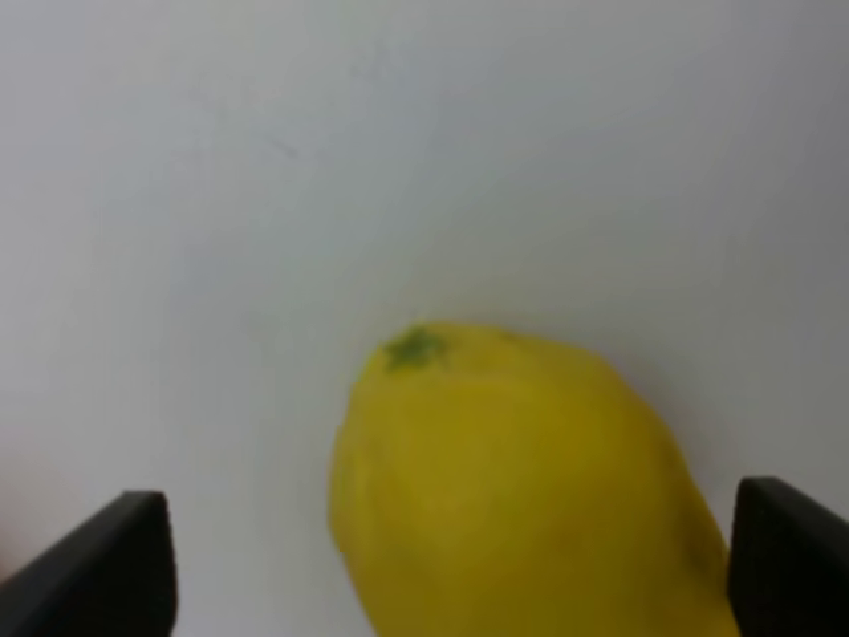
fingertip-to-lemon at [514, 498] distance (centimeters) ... 1
